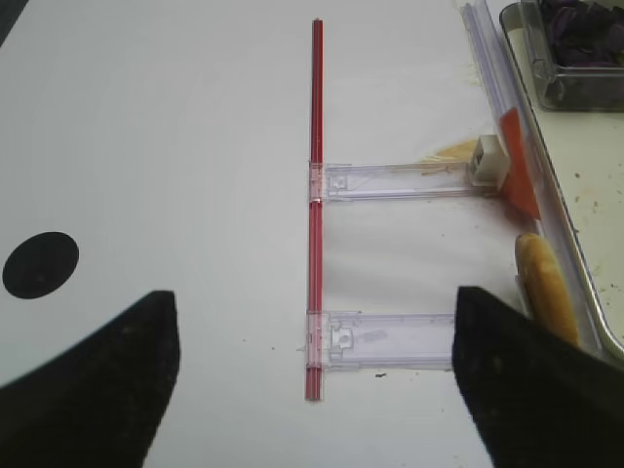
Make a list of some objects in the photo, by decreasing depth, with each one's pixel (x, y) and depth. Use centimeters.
1. purple leafy vegetable: [579, 33]; 44.6 cm
2. clear plastic container: [559, 87]; 41.4 cm
3. clear plastic bracket: [330, 182]; 40.9 cm
4. black round disc: [44, 261]; 39.1 cm
5. metal tray: [557, 220]; 36.9 cm
6. orange plastic piece: [517, 188]; 35.7 cm
7. red rod: [313, 383]; 32.0 cm
8. bread roll: [537, 264]; 25.8 cm

